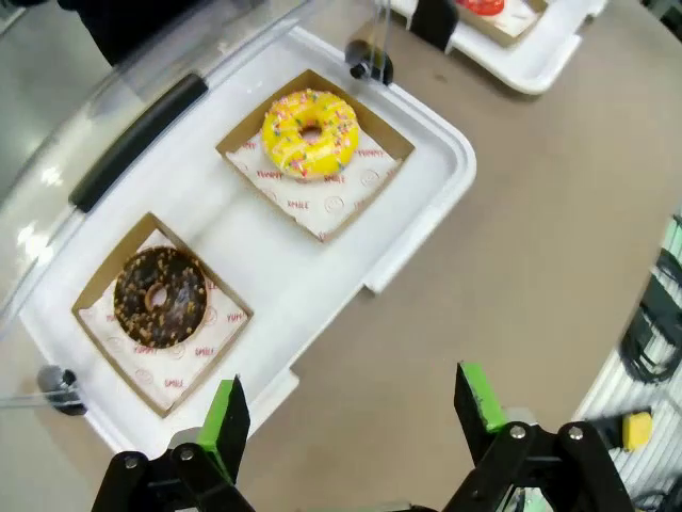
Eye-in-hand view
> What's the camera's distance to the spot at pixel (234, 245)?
It's roughly 35.1 cm from the lens.
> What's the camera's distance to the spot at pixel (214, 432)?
It's roughly 10.4 cm from the lens.
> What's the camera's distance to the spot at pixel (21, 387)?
It's roughly 31.4 cm from the lens.
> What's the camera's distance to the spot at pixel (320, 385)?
It's roughly 33.3 cm from the lens.
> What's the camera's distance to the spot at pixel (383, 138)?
It's roughly 36.8 cm from the lens.
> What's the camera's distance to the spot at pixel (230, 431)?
It's roughly 11.4 cm from the lens.
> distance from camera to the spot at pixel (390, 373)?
Roughly 33.8 cm from the viewpoint.
